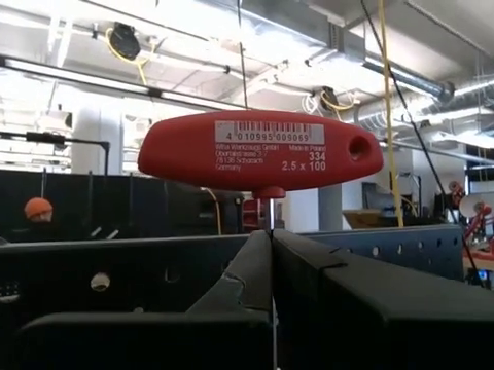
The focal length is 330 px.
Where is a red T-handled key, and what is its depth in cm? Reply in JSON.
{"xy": [267, 153], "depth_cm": 10.6}
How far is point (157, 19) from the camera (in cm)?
309.6
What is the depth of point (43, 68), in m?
2.99
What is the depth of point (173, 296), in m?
0.12
